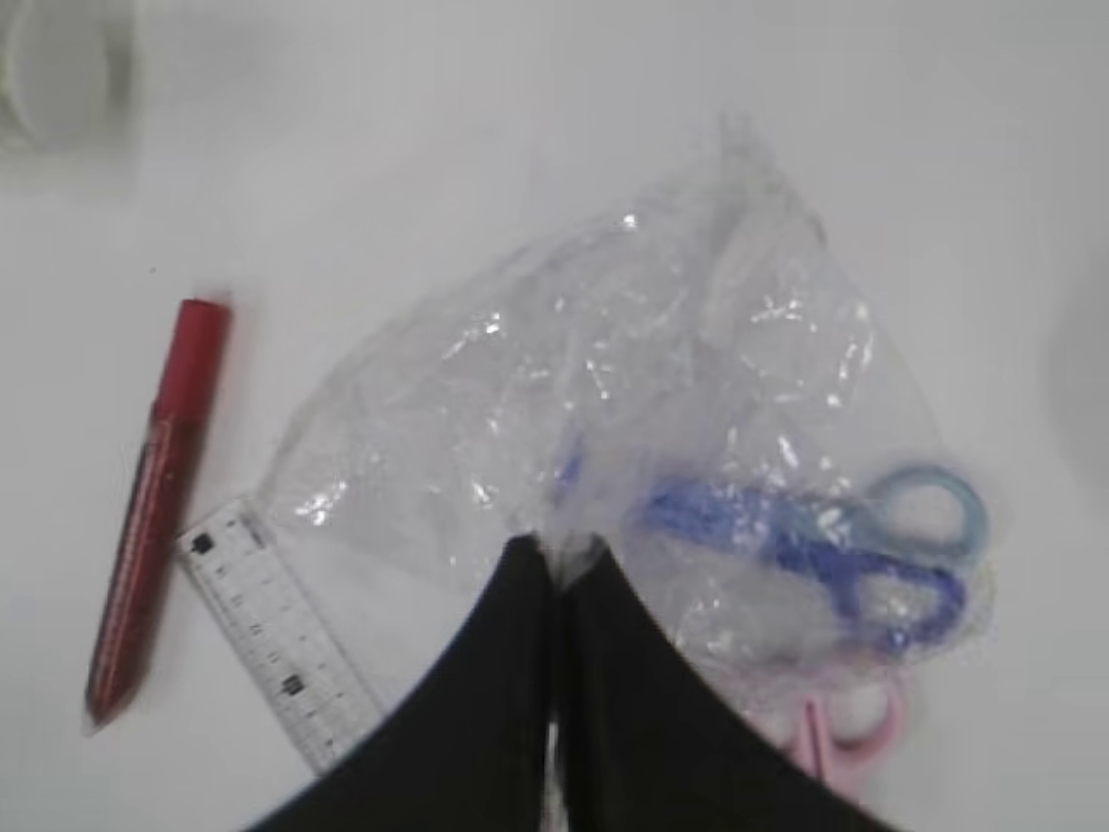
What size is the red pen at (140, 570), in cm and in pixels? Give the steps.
Real size ≈ 13.0 cm
Edges: (103, 724), (207, 302)
Size in pixels = √((207 - 103)² + (724 - 302)²) = 435 px
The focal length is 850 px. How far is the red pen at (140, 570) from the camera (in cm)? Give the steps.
Depth = focal length × real size / size in pixels = 850 × 13.0 / 435 = 25.4 cm
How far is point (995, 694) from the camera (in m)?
0.242
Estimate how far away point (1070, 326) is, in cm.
22.6
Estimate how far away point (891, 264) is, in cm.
22.7
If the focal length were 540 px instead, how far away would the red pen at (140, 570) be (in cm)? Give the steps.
Depth = focal length × real size / size in pixels = 540 × 13.0 / 435 = 16.1 cm
